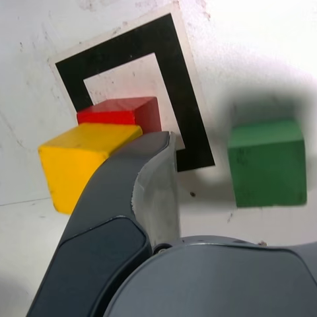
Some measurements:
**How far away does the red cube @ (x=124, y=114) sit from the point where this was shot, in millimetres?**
153 millimetres

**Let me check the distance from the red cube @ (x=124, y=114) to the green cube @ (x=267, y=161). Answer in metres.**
0.085 metres

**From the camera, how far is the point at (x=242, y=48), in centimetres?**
15.3 centimetres

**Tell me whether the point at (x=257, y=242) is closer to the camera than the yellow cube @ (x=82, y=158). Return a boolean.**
false

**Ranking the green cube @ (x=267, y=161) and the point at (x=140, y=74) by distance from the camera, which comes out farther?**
the point at (x=140, y=74)

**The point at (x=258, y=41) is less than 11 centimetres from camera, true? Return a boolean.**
false

